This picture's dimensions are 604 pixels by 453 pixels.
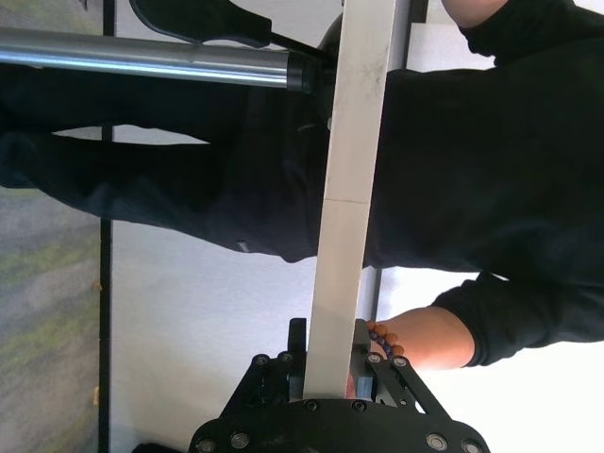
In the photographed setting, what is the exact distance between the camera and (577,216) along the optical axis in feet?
1.575

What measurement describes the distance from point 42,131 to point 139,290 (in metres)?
0.753

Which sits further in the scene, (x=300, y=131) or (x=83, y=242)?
(x=83, y=242)

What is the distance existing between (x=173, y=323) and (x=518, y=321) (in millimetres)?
1175

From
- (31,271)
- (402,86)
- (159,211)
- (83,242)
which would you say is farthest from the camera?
(83,242)

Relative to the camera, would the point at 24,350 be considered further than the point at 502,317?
Yes

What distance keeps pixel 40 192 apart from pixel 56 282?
291 millimetres

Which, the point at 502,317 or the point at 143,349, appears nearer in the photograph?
the point at 502,317

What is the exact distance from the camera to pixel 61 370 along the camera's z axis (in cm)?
121.9

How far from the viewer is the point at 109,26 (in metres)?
1.243

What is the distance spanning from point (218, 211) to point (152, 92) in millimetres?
260

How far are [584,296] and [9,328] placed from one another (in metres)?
1.299

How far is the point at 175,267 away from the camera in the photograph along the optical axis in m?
1.343

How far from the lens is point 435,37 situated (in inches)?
43.47

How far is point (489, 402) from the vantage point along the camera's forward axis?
1.256 m

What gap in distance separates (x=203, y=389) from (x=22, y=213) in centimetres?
84.4

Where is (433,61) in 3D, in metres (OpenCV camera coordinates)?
(0.396, -0.502, 1.112)

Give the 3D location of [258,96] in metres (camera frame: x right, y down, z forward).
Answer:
(-0.078, -0.235, 0.663)

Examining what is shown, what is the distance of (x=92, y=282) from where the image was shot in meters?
1.325

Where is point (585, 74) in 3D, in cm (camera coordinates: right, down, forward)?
(37.5, -20.4, 48.8)

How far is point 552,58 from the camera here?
520 mm

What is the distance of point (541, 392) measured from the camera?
1.224 metres

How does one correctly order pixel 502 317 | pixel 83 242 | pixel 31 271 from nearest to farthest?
pixel 502 317 < pixel 31 271 < pixel 83 242
